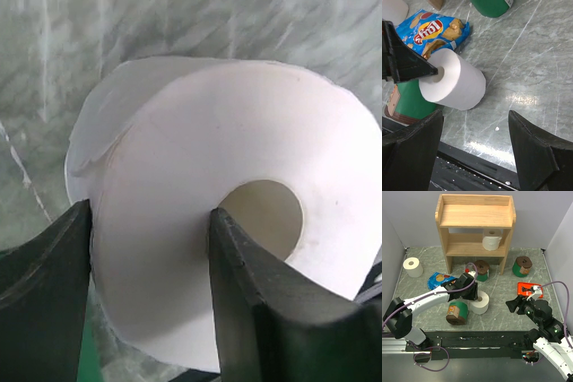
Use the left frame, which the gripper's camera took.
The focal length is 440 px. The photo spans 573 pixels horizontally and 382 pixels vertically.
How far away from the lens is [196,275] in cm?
15.0

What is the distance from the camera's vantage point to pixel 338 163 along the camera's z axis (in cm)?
15.6

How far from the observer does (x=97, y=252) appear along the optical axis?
137 mm

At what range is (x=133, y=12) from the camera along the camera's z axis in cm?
23.0

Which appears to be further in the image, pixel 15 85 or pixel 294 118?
pixel 15 85

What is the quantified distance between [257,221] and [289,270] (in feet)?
0.216

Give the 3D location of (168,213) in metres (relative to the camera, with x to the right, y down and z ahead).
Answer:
(-0.007, 0.007, 0.139)

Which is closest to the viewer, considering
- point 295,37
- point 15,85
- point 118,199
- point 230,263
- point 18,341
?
point 18,341

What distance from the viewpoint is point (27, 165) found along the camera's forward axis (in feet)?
0.771

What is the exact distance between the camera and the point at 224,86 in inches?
5.28

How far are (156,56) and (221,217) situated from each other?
0.138 m

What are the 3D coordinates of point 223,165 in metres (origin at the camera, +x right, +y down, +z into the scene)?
(0.010, -0.008, 0.141)

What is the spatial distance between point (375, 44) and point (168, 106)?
0.216 m

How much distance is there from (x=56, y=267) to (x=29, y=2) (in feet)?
0.546

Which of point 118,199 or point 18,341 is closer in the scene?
point 18,341

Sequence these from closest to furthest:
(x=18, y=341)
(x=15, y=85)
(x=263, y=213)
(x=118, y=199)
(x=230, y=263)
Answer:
(x=18, y=341) < (x=230, y=263) < (x=118, y=199) < (x=263, y=213) < (x=15, y=85)

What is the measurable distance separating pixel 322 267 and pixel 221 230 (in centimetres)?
6.1

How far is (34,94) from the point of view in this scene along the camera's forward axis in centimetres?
22.5

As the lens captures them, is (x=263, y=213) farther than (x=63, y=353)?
Yes

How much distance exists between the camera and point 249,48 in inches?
10.19

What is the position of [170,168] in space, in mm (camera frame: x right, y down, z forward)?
(-6, -7, 135)

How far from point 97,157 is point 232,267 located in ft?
0.196

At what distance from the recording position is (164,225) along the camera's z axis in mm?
140
